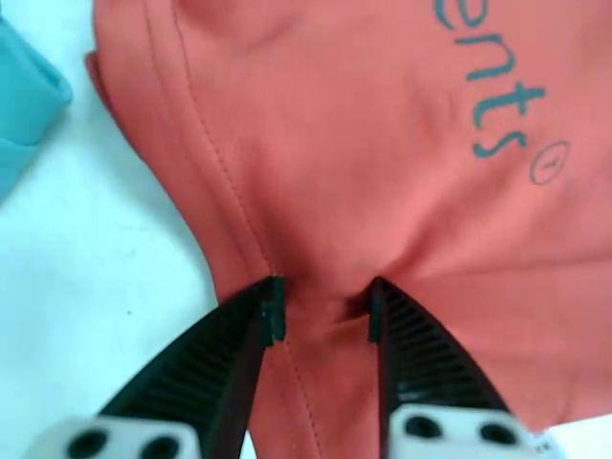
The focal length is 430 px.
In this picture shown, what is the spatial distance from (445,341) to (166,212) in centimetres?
8.8

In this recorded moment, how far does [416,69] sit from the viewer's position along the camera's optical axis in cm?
13.6

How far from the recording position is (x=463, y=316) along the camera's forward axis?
147 mm

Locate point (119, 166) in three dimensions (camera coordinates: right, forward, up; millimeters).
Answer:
(-54, 132, 17)

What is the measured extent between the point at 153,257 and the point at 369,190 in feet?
0.235

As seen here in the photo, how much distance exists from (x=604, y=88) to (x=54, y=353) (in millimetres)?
201

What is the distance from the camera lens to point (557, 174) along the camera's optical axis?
145 mm

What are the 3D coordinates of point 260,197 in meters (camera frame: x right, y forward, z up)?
(-0.011, 0.130, 0.008)

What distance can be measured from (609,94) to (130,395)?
167 mm

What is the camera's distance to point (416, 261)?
142mm

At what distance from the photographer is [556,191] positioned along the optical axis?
14.6 cm

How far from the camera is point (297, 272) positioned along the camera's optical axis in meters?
0.136

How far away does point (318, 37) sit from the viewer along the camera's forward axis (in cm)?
13.0

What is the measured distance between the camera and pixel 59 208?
5.25 inches

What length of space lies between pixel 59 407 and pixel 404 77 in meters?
0.157

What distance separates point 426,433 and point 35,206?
12.4 centimetres

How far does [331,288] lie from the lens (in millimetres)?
135

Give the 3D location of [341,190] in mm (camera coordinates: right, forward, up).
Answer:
(14, 133, 10)
